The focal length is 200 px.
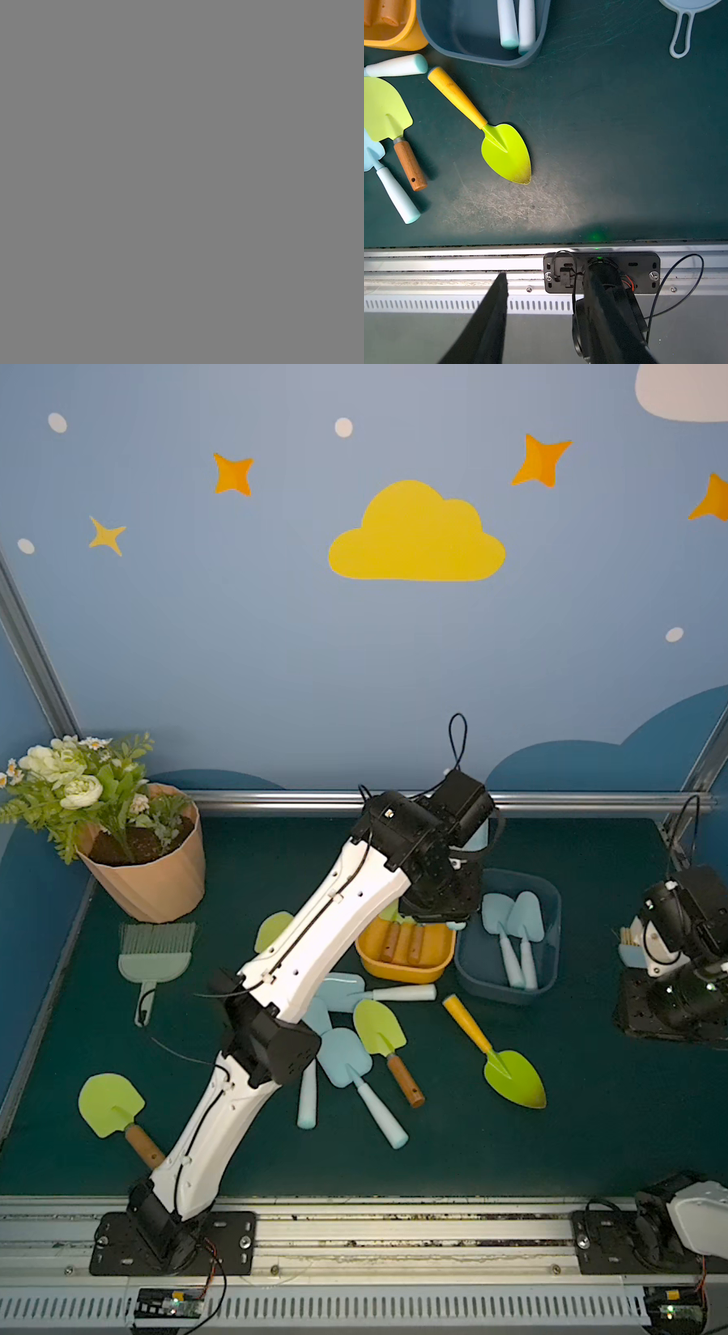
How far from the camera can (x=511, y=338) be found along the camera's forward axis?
0.426 meters

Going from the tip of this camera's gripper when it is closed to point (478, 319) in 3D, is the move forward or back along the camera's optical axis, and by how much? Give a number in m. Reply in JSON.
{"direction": "back", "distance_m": 0.025}

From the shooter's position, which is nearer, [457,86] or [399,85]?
[457,86]

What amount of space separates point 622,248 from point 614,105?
0.227 meters

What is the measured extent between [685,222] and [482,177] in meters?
0.350

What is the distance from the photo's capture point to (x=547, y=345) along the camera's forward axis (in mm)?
424

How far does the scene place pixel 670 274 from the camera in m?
0.371

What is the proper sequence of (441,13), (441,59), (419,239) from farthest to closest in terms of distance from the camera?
(419,239)
(441,59)
(441,13)

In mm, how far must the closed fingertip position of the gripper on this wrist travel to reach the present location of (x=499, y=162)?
267

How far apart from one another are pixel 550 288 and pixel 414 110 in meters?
0.362

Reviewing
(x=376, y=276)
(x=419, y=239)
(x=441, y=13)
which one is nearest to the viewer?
(x=441, y=13)

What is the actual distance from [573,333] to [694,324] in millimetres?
277

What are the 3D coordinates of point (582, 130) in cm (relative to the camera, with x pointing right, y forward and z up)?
(5.8, 32.6, 7.8)

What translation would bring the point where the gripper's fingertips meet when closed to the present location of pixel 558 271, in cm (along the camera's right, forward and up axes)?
(1.9, 27.6, -10.1)

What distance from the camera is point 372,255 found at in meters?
0.402

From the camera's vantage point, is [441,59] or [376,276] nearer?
[441,59]

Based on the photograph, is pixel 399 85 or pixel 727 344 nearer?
pixel 399 85

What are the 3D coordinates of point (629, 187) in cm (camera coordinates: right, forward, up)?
(13.8, 34.3, -0.8)

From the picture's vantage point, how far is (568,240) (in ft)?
1.220

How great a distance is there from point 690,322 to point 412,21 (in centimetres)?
62.4

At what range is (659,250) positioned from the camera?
0.363m

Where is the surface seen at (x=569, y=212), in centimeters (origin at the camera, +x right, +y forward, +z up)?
(4.1, 35.9, -4.9)

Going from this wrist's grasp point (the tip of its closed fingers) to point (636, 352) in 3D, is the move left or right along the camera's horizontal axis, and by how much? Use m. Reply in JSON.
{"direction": "right", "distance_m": 0.023}

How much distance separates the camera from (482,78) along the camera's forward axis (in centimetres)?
31.6

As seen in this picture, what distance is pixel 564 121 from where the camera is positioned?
0.324m

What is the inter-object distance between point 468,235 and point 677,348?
0.440 metres

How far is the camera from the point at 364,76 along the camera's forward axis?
31.5 centimetres
